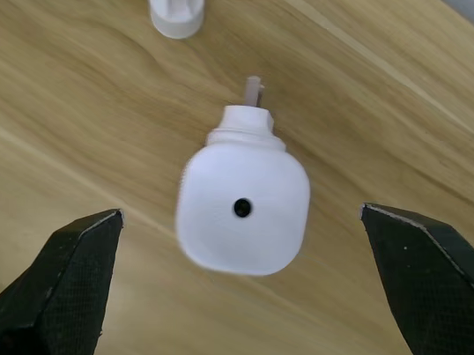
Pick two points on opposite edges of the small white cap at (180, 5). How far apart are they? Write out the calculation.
Actual size: about 2.7 cm
Endpoints: (149, 5), (203, 5)
Apparent size = 203 - 149 = 54 px
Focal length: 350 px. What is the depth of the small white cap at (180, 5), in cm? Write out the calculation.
Distance = focal length * actual size / apparent size = 350 * 2.7 / 54 = 17.5 cm
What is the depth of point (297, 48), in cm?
18.5
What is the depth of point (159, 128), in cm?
18.1
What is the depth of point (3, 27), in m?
0.169
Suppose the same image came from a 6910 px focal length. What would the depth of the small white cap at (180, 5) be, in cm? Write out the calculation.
Distance = focal length * actual size / apparent size = 6910 * 2.7 / 54 = 345.5 cm
